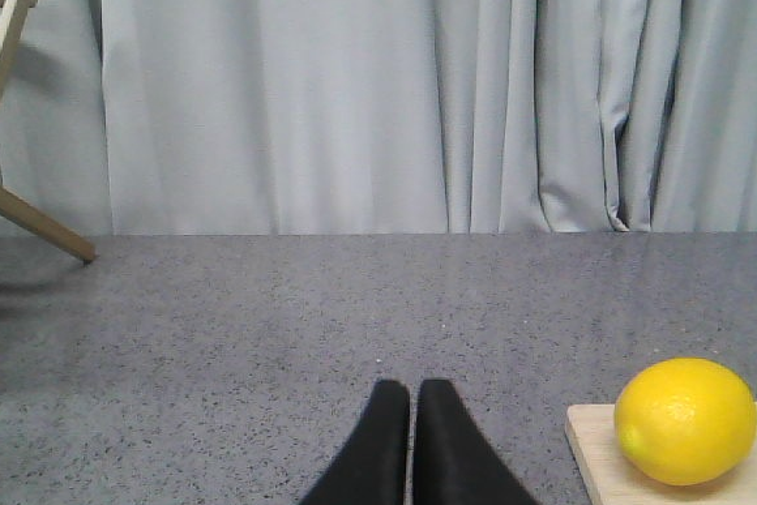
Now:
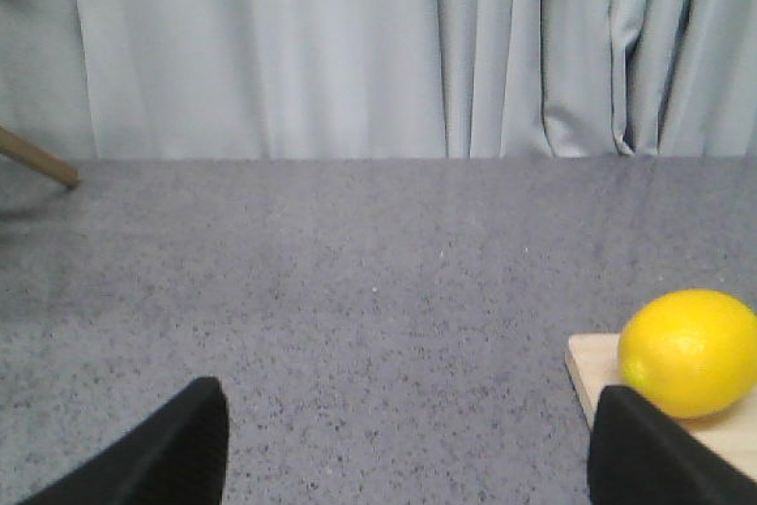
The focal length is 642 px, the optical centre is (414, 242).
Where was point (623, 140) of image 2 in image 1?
[616, 216]
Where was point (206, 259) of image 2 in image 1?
[216, 330]
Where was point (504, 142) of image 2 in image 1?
[503, 218]
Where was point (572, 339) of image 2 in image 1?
[571, 410]
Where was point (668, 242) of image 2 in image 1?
[663, 314]
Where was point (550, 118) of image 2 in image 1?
[546, 195]
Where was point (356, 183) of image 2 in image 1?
[361, 257]
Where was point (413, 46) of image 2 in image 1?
[415, 129]
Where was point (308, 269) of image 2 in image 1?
[314, 340]
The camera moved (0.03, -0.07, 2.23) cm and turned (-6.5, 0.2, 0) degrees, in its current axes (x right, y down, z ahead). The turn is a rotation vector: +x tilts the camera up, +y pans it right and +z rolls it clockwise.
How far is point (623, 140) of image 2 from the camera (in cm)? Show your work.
Match in image 1: (616, 216)
Lens distortion: small
Corrected for the turn = (616, 216) rotated by (6.5, -0.2, 0) degrees = (616, 142)
Disparity in x = 616 - 623 = -7 px, too small to triangulate
Estimated depth ≈ 69.7 cm
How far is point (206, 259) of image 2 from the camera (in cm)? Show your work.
Match in image 1: (216, 330)
Lens distortion: small
Corrected for the turn = (216, 330) rotated by (6.5, -0.2, 0) degrees = (215, 257)
Disparity in x = 215 - 206 = 9 px, too small to triangulate
Estimated depth ≈ 52.9 cm
